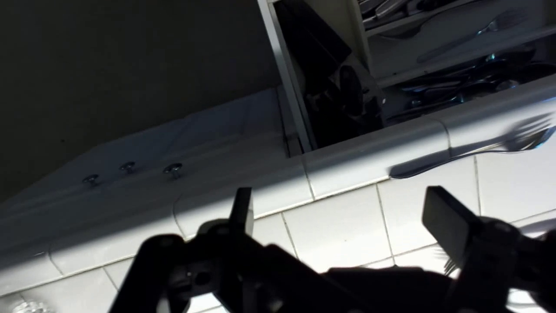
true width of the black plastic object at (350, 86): 3.2 centimeters
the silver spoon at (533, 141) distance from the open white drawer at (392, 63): 21.2 centimeters
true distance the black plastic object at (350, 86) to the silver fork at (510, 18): 24.3 centimeters
